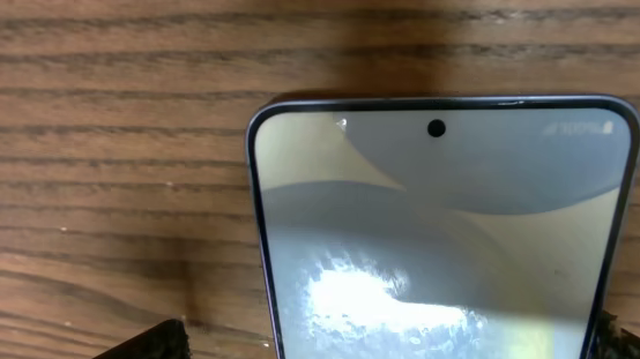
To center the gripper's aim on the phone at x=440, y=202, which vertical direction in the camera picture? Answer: up
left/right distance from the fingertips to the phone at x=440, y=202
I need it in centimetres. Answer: 1.6 to the right
